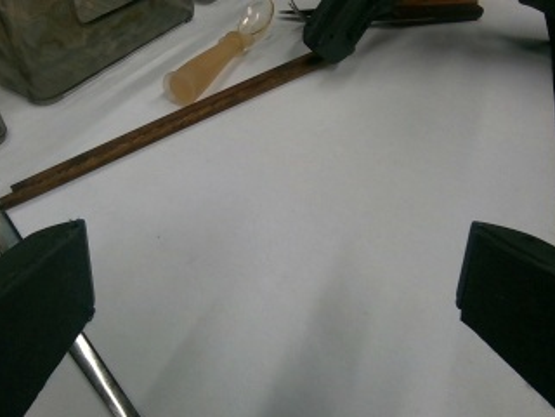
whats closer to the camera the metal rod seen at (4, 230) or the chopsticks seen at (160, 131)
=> The metal rod.
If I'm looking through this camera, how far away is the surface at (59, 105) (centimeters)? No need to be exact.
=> 20 cm.
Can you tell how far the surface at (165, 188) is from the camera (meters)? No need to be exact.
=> 0.17 m.
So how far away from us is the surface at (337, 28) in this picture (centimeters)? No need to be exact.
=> 23 cm.
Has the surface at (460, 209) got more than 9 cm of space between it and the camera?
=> Yes.
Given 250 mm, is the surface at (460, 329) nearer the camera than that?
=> Yes.
